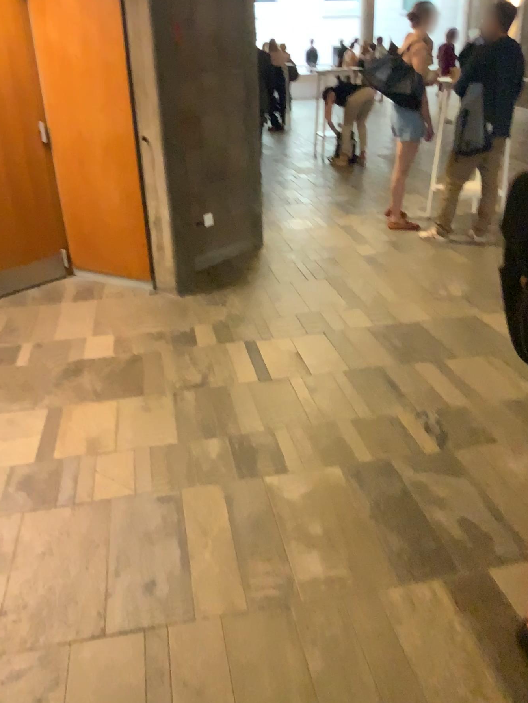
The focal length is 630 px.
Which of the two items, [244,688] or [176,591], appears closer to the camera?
[244,688]

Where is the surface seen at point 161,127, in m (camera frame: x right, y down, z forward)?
(-0.63, -1.39, 3.89)

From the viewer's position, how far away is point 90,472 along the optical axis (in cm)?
246

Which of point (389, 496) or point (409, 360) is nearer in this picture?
point (389, 496)

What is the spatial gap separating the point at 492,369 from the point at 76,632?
7.54 ft

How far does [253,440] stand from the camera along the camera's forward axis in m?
2.66

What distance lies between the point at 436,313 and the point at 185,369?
1633 millimetres

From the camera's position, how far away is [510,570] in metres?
1.96

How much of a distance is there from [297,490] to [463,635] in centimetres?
78

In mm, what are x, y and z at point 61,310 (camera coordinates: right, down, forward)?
(-1321, -267, 4094)

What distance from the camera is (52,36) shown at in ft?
12.8

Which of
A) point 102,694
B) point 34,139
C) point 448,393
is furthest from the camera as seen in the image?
point 34,139

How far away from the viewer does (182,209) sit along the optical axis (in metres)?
4.27

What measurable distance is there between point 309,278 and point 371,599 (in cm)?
298

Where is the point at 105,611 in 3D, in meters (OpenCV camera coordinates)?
(-0.46, 0.76, 1.84)

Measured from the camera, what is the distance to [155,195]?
4012 mm

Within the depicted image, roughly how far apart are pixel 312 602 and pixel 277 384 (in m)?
1.39

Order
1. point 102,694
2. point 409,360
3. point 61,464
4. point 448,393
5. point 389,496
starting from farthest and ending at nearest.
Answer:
1. point 409,360
2. point 448,393
3. point 61,464
4. point 389,496
5. point 102,694

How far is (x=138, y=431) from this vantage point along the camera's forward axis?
274cm

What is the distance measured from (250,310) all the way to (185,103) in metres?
1.48

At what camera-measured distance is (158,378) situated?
126 inches

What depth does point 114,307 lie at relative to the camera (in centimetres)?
413
